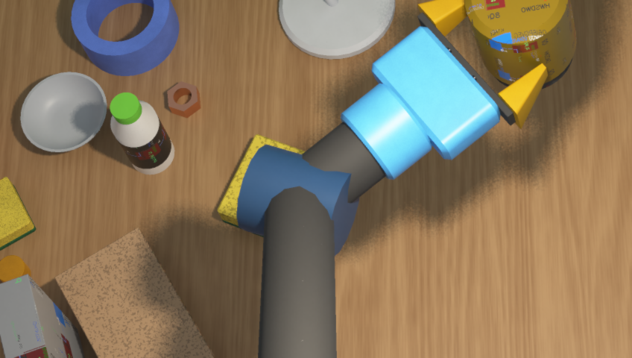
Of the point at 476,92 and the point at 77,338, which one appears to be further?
the point at 77,338

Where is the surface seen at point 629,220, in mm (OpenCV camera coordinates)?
(314, 41, 1592)

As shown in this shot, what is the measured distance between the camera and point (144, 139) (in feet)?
5.32

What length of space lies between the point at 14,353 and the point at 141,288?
7.13 inches

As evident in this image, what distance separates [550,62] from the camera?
132.7cm

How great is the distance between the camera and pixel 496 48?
4.262 ft

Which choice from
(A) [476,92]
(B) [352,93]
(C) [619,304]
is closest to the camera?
(A) [476,92]

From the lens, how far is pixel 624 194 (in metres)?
1.60

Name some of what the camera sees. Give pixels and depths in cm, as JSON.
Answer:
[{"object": "bowl", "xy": [63, 112], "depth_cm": 173.6}]

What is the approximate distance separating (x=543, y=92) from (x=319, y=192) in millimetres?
451

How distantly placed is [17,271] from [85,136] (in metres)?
0.17

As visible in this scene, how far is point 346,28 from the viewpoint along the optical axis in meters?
1.71

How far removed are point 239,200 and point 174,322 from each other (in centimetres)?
30.3

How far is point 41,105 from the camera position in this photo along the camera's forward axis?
1.74 m

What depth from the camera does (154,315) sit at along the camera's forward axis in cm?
158.2

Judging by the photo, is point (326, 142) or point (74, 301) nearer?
point (326, 142)

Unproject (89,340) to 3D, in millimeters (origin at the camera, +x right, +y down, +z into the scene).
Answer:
(-226, 161, 1582)

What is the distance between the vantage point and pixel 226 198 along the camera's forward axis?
1.64 m
